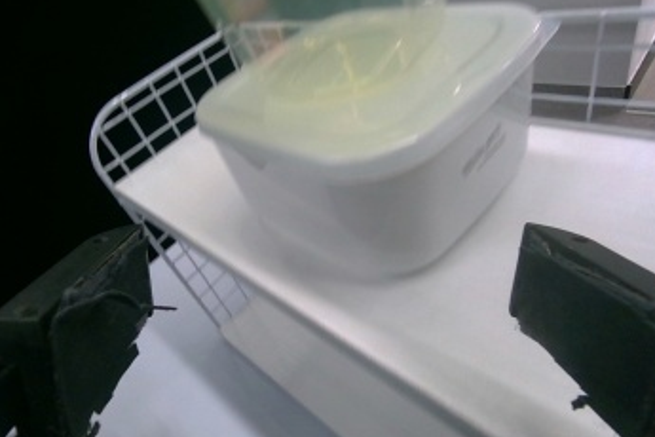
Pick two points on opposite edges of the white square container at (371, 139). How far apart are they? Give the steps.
True span ≈ 13.8 cm
Edge pixels: (259, 216), (546, 27)
Span in pixels = √((546 - 259)² + (216 - 27)²) = 344 px
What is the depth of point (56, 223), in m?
1.067
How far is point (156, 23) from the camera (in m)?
1.058
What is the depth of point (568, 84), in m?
1.508
